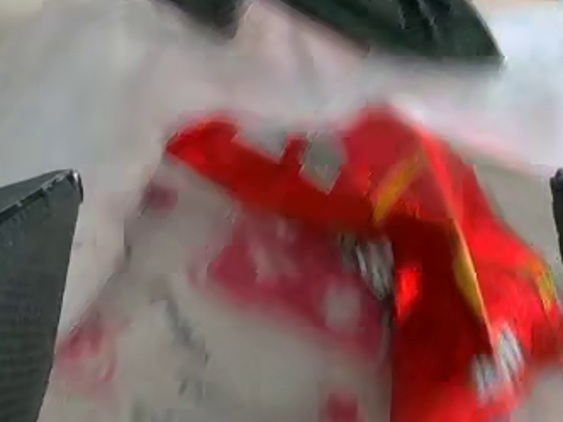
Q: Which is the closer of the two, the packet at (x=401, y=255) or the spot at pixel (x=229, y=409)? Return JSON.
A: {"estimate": "spot at pixel (x=229, y=409)"}
